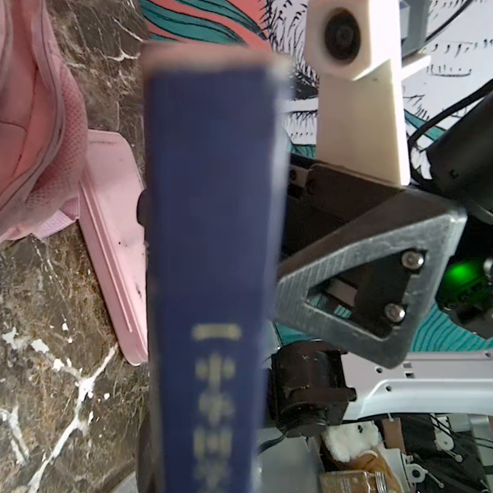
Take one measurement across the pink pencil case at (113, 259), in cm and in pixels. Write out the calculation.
Real span ≈ 18.0 cm
Edges: (107, 131), (117, 339)
Span in the image = √((117 − 107)² + (339 − 131)²) = 208 px
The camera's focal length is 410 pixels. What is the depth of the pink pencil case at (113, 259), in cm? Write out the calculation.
Distance = focal length × real span / span in the image = 410 × 18.0 / 208 = 35.5 cm
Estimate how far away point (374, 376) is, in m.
0.43
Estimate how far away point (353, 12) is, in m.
0.17
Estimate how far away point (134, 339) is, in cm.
35.8
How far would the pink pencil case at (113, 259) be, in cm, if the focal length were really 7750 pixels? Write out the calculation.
Distance = focal length × real span / span in the image = 7750 × 18.0 / 208 = 670.7 cm
